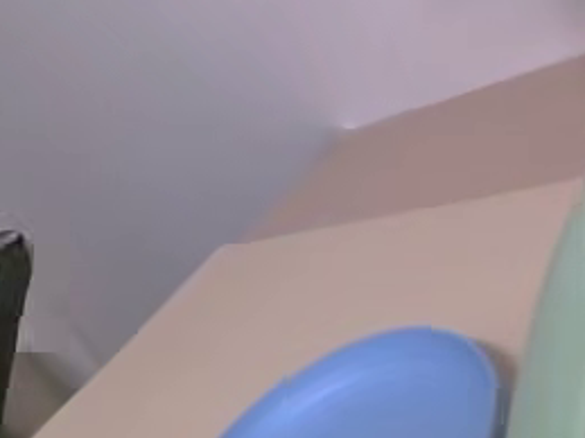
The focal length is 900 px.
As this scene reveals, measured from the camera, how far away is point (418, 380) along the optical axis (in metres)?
0.464

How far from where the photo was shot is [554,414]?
8.6cm

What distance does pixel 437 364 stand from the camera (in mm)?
461

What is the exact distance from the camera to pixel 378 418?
462mm

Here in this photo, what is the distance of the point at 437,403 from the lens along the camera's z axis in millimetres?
438

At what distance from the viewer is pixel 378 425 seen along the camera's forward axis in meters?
0.456

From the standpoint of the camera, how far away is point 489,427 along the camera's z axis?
386 millimetres

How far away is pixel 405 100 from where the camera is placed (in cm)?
88.4

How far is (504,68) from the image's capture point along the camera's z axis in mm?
804

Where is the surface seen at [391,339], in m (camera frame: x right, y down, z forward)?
(0.056, 0.068, 0.503)
